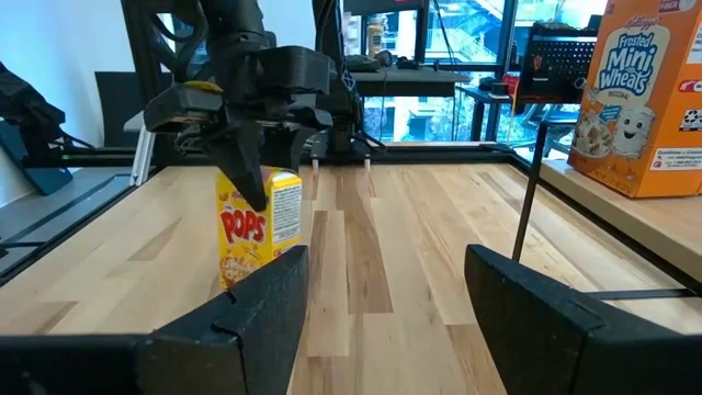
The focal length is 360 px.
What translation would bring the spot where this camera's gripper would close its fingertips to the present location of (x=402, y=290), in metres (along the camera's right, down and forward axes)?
(0.036, 0.079, 0.266)

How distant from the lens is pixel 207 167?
0.73m

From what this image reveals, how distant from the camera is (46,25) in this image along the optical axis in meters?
2.79

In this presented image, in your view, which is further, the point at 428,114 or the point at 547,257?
the point at 428,114

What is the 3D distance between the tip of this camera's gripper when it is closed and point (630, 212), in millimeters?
181

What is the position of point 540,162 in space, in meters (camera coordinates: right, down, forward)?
(0.152, -0.029, 0.296)

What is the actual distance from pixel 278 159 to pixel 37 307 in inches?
10.80

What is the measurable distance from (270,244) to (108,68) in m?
3.93

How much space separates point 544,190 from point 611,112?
17.19 inches

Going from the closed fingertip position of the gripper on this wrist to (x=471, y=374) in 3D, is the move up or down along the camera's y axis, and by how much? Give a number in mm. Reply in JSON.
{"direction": "down", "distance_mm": 121}

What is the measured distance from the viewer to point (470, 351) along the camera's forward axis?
30.1 cm

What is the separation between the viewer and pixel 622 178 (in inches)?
9.06

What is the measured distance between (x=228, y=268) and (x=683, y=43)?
1.190 feet

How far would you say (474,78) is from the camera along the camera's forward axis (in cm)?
353.4

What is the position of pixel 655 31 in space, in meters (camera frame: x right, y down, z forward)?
(0.172, -0.097, 0.204)

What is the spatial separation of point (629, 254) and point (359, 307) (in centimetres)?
35.3

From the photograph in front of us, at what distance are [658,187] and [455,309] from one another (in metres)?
0.20

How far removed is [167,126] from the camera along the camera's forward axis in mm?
273

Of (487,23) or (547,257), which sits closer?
(547,257)

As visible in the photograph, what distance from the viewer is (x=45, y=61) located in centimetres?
280.5

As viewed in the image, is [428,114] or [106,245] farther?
[428,114]

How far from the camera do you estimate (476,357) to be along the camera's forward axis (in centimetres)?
29.5

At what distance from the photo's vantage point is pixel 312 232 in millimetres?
489

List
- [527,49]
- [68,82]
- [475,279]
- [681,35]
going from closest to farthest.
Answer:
1. [475,279]
2. [681,35]
3. [527,49]
4. [68,82]

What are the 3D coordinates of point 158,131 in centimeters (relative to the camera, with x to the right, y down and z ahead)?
(-15.4, -5.2, 27.3)

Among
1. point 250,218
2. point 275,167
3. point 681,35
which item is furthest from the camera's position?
point 275,167

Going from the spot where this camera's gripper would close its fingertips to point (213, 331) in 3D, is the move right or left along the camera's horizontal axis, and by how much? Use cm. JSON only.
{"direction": "left", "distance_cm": 3.4}
